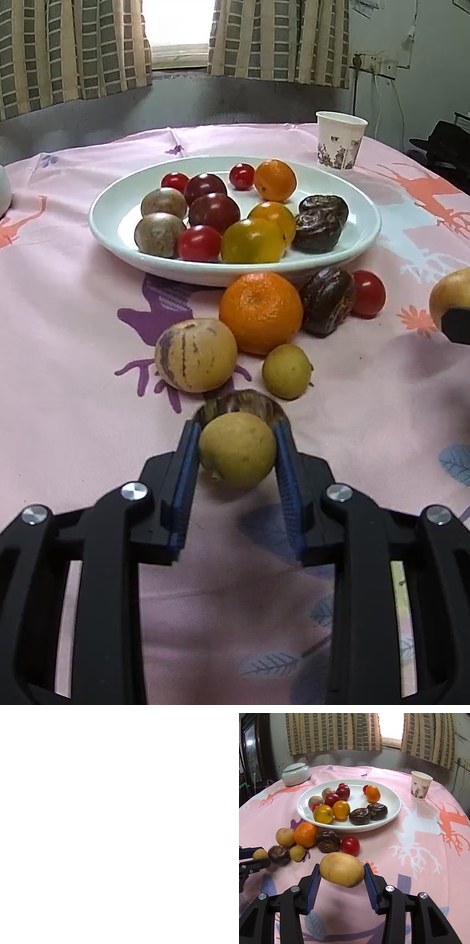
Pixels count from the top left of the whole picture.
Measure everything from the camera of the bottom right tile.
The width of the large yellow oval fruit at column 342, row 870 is 3.0 centimeters.
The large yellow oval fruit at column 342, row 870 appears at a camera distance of 9.8 centimeters.
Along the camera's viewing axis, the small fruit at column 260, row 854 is 15.2 centimeters out.
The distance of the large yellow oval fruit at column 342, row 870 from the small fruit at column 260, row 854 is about 14.2 centimeters.
